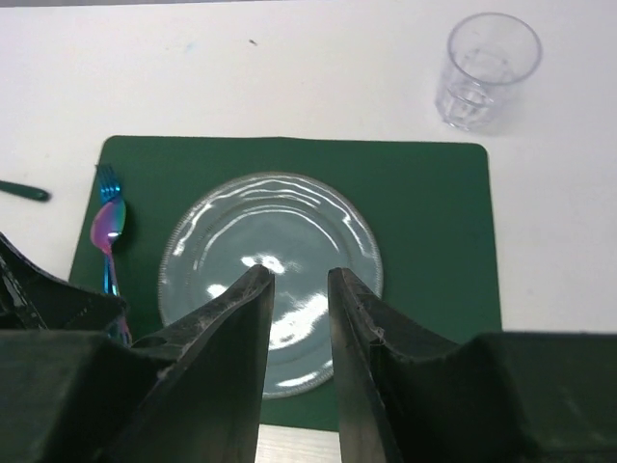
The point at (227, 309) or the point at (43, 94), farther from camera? the point at (43, 94)
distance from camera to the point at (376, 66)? 459 mm
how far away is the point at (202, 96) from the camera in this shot 466 mm
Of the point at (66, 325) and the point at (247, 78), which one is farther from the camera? the point at (247, 78)
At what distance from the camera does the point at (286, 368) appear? 345 mm
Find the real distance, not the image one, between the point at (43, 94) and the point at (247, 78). 270 mm
